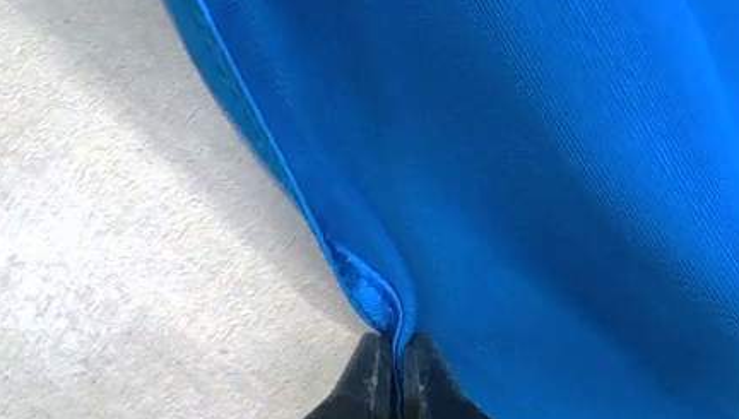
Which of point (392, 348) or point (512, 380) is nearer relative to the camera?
point (392, 348)

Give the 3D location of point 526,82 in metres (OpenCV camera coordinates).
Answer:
(0.030, -0.024, 0.143)

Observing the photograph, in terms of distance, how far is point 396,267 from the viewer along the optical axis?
0.150m

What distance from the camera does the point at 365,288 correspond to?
149mm

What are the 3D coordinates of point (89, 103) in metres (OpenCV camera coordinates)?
(-0.056, -0.021, 0.153)

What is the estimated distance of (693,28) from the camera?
5.73 inches

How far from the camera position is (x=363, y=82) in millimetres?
150

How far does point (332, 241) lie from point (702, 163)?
7.4cm

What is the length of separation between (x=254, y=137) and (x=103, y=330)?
0.051 m

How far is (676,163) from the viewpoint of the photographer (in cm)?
14.2

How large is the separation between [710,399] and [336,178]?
0.091 meters

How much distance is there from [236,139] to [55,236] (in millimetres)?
42

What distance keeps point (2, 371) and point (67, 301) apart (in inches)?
0.81

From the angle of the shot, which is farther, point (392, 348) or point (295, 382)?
point (295, 382)

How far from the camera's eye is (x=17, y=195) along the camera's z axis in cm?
15.4

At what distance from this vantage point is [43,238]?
6.06 inches

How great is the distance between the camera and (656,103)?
5.58 inches

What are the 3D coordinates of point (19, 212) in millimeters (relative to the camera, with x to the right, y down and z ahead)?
(-71, 1, 154)

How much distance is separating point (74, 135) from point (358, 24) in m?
0.061

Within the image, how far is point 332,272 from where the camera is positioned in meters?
0.151
